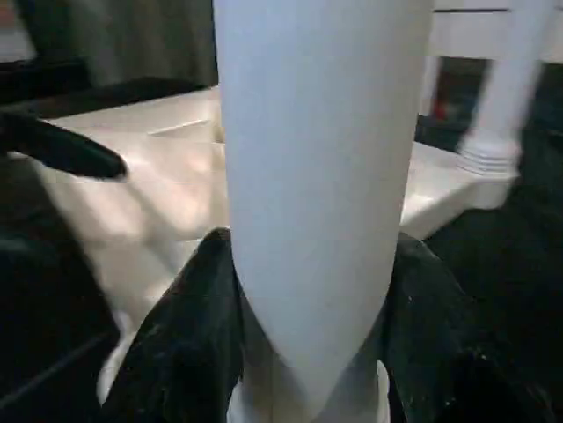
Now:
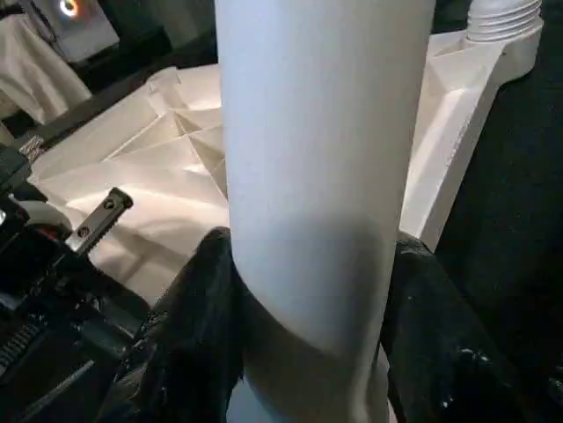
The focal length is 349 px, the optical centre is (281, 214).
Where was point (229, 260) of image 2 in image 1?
on the gripper
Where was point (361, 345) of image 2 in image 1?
on the gripper
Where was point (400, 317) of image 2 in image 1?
on the gripper
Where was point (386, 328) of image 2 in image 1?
on the gripper
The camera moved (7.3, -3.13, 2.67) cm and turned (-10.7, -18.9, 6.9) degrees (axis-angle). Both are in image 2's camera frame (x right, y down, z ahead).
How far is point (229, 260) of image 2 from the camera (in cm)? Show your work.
Match in image 1: it moves with the camera, so can't triangulate
Depth by eye ≈ 8.5 cm
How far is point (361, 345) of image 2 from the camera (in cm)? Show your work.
Match in image 1: it moves with the camera, so can't triangulate
Depth by eye ≈ 8.2 cm
